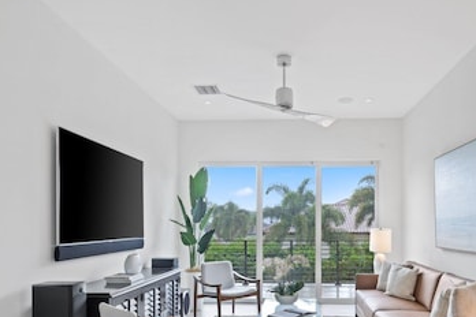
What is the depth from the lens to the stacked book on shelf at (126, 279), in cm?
363.3
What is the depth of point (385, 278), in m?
5.172
